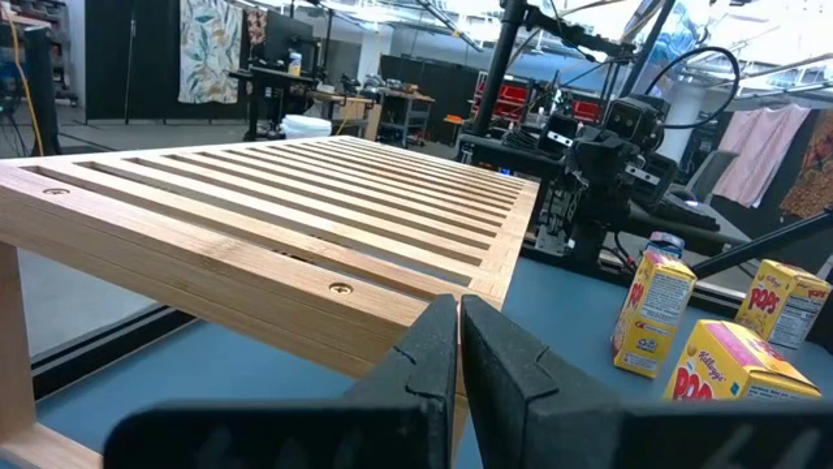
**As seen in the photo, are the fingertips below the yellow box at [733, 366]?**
no

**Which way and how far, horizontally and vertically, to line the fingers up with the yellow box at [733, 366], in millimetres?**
190 mm to the right, 113 mm down

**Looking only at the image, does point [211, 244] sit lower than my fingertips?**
no

